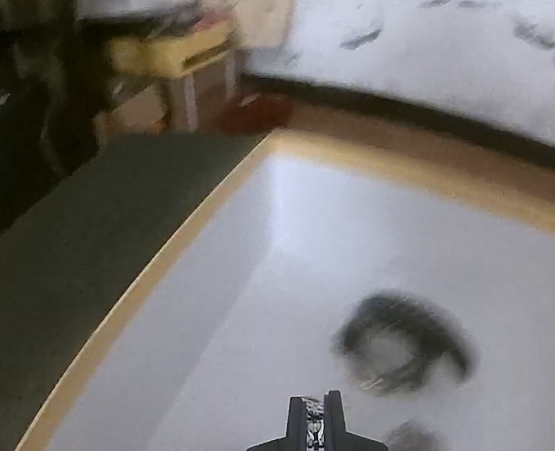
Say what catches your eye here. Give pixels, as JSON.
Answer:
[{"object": "small jewel", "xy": [314, 407]}]

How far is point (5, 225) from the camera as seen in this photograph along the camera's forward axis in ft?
3.087

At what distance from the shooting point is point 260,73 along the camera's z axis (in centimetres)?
167.6

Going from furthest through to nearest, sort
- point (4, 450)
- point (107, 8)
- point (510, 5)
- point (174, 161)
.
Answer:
point (510, 5), point (107, 8), point (174, 161), point (4, 450)

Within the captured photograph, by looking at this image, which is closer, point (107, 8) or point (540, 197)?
point (107, 8)

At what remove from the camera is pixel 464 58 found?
4.362 ft

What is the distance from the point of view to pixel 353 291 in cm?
33.2

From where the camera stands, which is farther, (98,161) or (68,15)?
(68,15)

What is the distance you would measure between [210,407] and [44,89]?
0.926 metres

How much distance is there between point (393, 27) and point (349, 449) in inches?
60.78

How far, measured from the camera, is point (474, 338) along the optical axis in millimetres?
294

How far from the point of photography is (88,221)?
15.97 inches

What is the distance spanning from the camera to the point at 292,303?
1.058 feet

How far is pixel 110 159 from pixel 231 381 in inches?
13.58

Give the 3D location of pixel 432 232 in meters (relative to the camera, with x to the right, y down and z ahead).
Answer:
(0.112, 0.003, 0.296)

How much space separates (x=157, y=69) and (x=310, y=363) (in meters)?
1.126

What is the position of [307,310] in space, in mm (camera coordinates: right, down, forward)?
(22, 64, 317)

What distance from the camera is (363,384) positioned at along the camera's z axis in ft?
0.867
